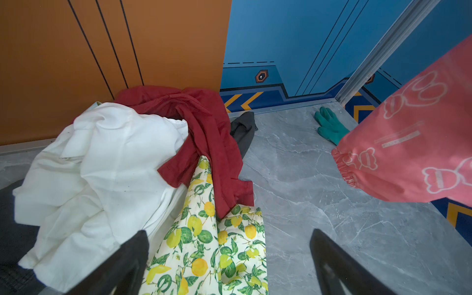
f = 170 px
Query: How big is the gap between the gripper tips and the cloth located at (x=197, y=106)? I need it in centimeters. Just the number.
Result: 34
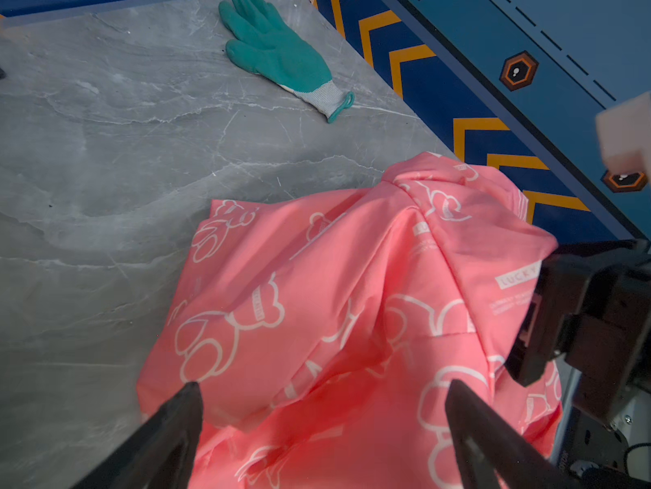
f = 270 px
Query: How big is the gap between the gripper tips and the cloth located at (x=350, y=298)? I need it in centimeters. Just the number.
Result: 6
